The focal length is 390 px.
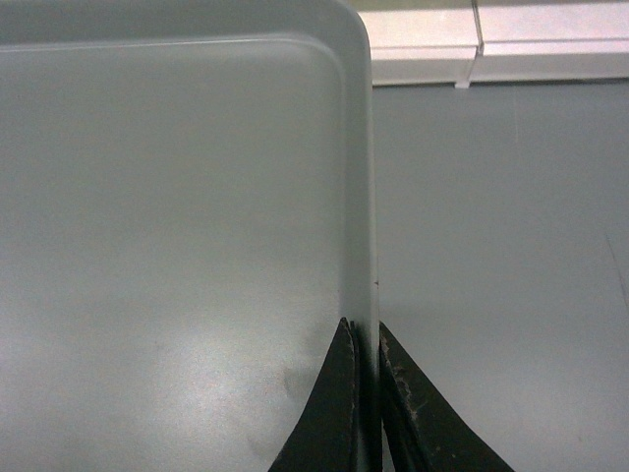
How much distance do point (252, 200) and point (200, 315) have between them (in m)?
0.038

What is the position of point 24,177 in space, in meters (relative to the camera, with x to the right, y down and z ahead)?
(-0.098, -0.022, 0.129)

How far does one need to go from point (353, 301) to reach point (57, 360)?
0.263ft

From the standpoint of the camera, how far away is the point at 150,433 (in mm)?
99

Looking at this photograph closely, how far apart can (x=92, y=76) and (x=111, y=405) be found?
0.389ft

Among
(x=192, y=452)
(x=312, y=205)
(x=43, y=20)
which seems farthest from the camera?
(x=43, y=20)

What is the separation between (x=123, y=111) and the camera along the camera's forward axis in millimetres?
139

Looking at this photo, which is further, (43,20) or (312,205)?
(43,20)

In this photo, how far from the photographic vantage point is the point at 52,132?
0.137 m

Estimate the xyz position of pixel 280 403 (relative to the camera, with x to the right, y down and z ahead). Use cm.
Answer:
(-1.0, 4.0, 9.9)

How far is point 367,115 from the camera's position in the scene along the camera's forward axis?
11.2 centimetres

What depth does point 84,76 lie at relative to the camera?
14.7cm

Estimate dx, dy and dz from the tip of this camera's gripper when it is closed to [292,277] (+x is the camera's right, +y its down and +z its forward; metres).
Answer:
(-0.017, -0.013, 0.010)

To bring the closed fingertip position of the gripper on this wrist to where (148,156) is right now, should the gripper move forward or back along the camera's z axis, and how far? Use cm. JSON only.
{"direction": "forward", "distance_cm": 3.0}

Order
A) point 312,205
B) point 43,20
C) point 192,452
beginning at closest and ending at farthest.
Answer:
1. point 192,452
2. point 312,205
3. point 43,20

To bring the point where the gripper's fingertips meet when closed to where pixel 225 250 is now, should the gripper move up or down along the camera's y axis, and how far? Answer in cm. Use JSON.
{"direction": "up", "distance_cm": 2.1}

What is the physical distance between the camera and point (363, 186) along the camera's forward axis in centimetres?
10.5

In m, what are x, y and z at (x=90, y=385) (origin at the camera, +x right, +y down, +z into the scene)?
(-0.060, 0.037, 0.101)

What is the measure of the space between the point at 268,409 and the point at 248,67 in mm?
117

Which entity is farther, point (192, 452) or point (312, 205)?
point (312, 205)

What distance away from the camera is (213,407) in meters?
0.099

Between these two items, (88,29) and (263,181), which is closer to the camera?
(263,181)

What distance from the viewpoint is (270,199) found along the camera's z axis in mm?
122

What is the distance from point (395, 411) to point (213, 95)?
120 millimetres

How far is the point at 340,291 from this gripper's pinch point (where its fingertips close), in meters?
0.013

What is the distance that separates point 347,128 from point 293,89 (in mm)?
28

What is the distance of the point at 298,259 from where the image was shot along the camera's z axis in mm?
113
